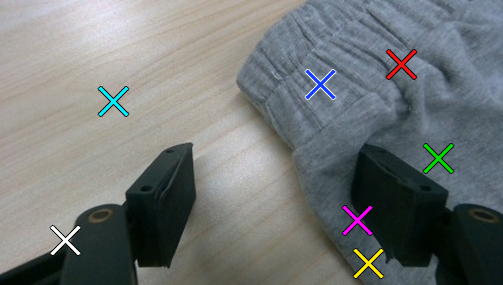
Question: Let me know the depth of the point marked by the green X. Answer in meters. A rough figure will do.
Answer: 0.10 m

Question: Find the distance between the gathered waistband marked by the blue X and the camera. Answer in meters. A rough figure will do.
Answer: 0.09 m

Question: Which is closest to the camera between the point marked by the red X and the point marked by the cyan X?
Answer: The point marked by the red X

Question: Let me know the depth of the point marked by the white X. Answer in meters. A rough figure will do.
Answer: 0.10 m

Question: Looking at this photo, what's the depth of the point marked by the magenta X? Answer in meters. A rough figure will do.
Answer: 0.09 m

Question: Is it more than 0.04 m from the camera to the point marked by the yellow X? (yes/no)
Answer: Yes

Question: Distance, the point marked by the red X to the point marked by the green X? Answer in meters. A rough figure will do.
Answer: 0.04 m

